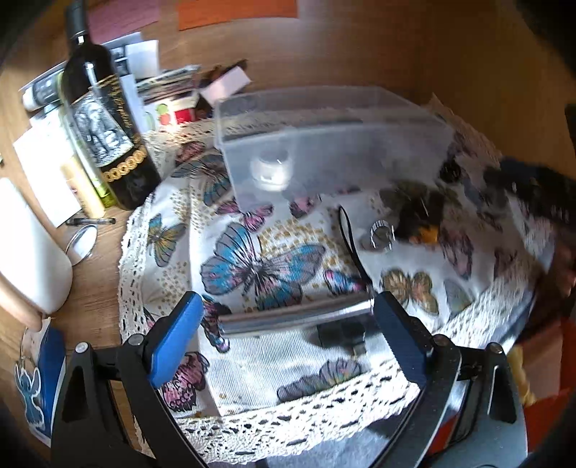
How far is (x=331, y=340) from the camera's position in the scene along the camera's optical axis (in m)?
0.126

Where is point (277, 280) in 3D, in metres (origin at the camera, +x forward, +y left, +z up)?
(0.157, 0.008, -0.034)

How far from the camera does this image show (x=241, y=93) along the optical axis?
29.5 centimetres

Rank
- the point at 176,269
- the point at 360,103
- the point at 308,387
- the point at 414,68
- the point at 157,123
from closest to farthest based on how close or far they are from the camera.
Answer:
1. the point at 308,387
2. the point at 176,269
3. the point at 157,123
4. the point at 360,103
5. the point at 414,68

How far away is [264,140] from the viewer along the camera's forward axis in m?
0.150

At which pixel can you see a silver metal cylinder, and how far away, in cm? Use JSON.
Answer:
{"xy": [295, 317], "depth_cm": 12.6}

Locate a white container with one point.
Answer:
[29,252]

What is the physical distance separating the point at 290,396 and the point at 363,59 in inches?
21.29

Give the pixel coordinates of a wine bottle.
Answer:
(101,119)

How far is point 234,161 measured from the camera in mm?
157

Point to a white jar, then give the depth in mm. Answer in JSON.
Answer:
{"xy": [270, 171], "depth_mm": 175}

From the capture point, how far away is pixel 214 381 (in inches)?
4.10

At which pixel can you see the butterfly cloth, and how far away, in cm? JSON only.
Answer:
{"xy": [252, 374], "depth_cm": 11.1}

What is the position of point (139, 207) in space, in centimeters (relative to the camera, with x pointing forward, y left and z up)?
(22.1, 17.8, 3.1)

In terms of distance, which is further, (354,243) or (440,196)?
(440,196)

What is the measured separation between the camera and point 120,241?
0.197m

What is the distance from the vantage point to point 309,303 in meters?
0.134

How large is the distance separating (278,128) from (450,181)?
0.870 ft

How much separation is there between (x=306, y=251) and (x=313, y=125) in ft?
0.799

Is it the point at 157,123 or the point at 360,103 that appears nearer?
the point at 157,123

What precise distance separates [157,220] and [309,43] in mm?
392

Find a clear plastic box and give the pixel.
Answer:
(324,144)

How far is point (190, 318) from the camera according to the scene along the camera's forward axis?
3.60 inches
